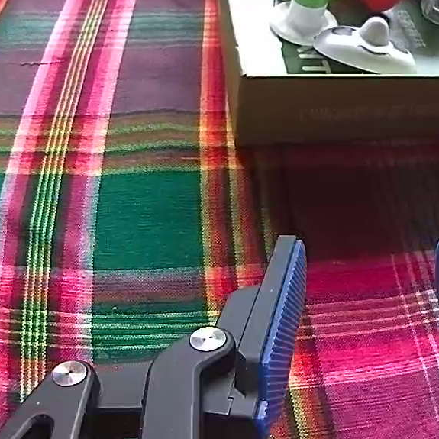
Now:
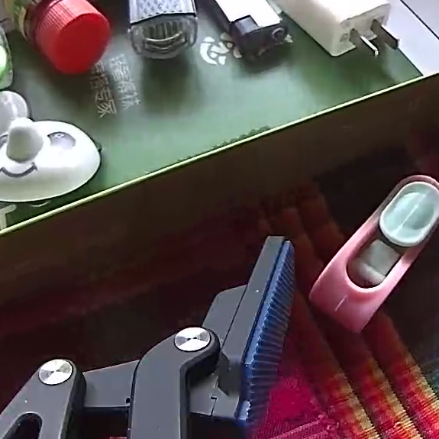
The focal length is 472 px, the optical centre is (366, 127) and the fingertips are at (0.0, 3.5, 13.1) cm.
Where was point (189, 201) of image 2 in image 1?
out of view
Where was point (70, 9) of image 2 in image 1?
out of view
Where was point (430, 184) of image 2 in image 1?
out of view
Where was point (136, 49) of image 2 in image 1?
[421, 10]
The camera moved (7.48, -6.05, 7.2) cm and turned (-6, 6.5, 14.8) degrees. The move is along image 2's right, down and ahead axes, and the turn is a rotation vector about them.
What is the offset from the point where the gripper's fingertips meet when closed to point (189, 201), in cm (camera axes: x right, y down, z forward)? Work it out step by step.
Same point in image 1: out of view, so can't triangulate
Depth ~ 12.5 cm
Right of the camera ~ -5.0 cm
Down from the camera ~ 2.1 cm
From the fingertips = (right, down, depth) - fingertips = (-5.0, 2.1, 12.5) - (0.0, 3.5, 13.1) = (-5.0, -1.4, -0.6) cm
Would the fingertips close on that exact spot? maybe
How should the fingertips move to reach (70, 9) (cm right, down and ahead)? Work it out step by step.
Same point in image 1: out of view, so can't triangulate
Depth ~ 14.9 cm
Right of the camera ~ -11.2 cm
Down from the camera ~ -4.5 cm
From the fingertips = (right, down, depth) - fingertips = (-11.2, -4.5, 14.9) - (0.0, 3.5, 13.1) = (-11.2, -8.0, 1.8) cm
Would the fingertips close on that exact spot? no
